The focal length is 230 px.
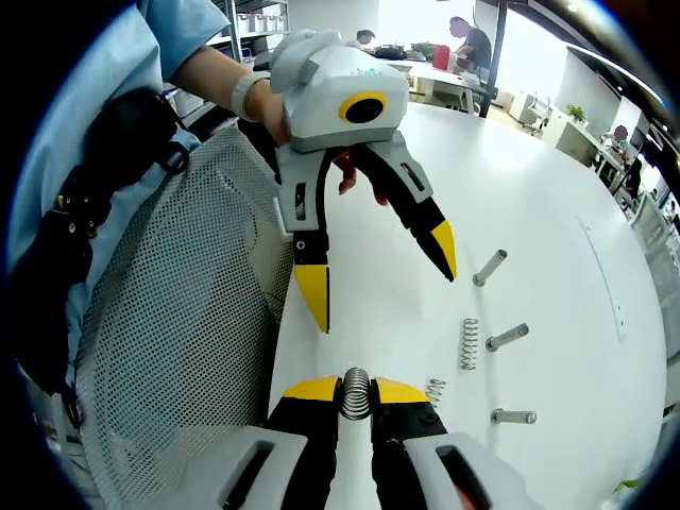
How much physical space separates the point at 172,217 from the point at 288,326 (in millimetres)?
157

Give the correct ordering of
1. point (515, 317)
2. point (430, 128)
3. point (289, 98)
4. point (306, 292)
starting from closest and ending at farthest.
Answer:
point (289, 98) < point (306, 292) < point (515, 317) < point (430, 128)

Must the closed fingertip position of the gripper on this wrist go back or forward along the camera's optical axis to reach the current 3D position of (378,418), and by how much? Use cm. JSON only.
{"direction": "back", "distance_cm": 5.4}

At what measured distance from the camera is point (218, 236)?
7.94 inches

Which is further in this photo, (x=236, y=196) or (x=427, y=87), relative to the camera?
(x=427, y=87)

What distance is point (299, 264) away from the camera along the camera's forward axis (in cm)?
14.3

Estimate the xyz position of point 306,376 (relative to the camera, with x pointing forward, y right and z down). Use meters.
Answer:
(0.189, -0.040, 0.098)

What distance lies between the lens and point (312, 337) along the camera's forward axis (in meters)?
0.21

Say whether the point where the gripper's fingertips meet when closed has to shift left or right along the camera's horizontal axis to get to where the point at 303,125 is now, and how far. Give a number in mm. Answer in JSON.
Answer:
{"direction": "left", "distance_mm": 30}

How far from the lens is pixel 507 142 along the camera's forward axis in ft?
1.46

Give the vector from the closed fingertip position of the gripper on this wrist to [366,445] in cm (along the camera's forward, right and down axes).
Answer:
(3.0, 1.0, 9.4)

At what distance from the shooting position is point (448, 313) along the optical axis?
21.8 cm

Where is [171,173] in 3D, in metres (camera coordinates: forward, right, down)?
(0.140, -0.159, -0.086)

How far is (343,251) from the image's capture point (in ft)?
0.85

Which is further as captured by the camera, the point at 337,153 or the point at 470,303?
the point at 470,303

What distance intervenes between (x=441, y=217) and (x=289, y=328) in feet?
0.57

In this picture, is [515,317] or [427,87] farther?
[427,87]

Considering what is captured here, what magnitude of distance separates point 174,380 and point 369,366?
7.25 inches

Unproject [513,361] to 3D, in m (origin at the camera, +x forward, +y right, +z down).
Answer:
(0.185, 0.180, 0.101)

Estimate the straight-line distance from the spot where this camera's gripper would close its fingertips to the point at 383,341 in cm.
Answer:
8.6

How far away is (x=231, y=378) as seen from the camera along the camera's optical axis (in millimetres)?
189

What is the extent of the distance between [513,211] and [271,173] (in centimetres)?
37.6

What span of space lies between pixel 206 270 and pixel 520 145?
2.617ft

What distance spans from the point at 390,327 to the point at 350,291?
0.06 meters

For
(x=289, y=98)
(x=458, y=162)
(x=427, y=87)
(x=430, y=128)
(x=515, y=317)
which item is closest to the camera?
(x=289, y=98)

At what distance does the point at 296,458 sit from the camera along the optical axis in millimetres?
44

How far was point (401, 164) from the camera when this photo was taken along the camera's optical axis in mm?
155
